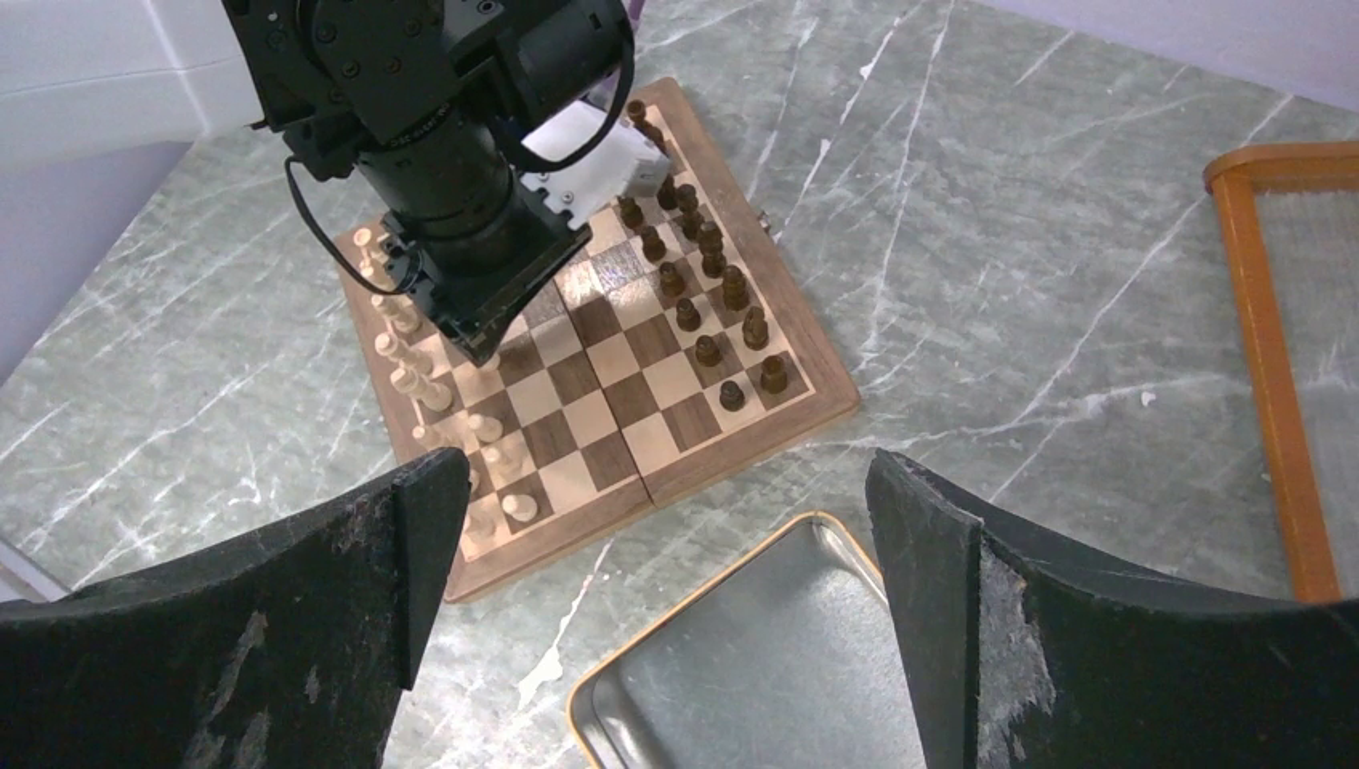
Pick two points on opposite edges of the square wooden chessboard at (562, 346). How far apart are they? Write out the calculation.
Physical span ≈ 28.6 cm
Edge pixels: (392, 436), (770, 238)
Span in the image = √((770 − 392)² + (436 − 238)²) = 427 px
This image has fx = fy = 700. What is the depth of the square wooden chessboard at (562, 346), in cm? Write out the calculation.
Depth = focal length × physical span / span in the image = 700 × 28.6 / 427 = 46.9 cm
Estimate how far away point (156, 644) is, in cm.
6.5
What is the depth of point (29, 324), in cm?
56.3
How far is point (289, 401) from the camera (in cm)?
51.1
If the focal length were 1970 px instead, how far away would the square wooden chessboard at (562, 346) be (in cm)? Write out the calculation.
Depth = focal length × physical span / span in the image = 1970 × 28.6 / 427 = 131.9 cm
